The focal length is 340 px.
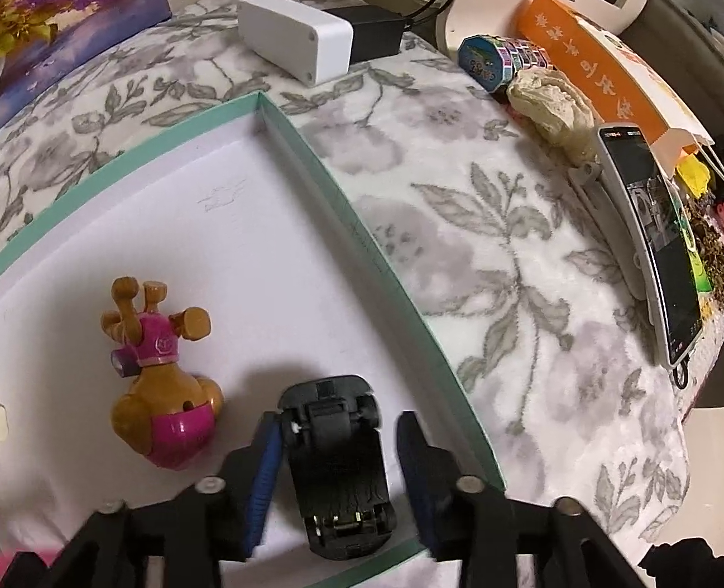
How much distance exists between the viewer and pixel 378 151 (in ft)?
0.623

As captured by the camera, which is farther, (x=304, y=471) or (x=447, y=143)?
(x=447, y=143)

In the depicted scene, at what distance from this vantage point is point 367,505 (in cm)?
10.5

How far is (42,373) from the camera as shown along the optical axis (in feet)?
0.412

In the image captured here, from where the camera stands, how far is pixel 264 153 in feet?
0.590

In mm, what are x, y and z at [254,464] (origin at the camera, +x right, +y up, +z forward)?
(-28, -44, 78)

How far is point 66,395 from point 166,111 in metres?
0.199

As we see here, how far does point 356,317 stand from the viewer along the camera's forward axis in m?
0.153

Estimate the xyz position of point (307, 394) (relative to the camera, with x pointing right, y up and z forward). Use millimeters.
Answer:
(-18, -33, 110)

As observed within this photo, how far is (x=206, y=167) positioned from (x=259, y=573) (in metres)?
0.214

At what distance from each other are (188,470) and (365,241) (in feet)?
0.416

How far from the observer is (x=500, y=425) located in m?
0.145

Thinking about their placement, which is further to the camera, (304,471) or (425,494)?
(304,471)

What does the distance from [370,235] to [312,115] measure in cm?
11.5

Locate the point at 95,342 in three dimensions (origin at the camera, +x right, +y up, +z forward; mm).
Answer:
(-136, -21, 136)

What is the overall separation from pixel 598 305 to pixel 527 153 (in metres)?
0.112

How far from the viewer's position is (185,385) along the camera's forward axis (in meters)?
0.108

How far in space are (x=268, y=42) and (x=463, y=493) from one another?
287mm

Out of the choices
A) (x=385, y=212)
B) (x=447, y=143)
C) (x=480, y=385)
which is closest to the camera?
(x=480, y=385)

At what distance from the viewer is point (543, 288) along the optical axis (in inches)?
6.75

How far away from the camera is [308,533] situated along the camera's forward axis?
0.102 metres

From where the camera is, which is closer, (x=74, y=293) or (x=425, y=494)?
(x=425, y=494)

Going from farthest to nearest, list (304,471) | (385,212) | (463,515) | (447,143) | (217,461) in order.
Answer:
(447,143) → (385,212) → (217,461) → (304,471) → (463,515)
